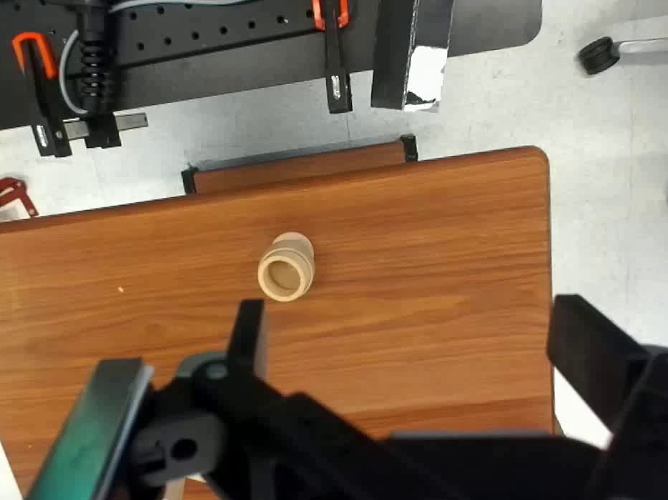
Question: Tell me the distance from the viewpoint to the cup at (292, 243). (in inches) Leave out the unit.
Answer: 17.4

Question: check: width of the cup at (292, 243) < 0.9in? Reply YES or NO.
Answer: NO.

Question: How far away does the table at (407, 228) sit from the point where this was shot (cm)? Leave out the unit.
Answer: 47.1

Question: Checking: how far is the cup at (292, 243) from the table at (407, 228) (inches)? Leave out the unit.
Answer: 4.2

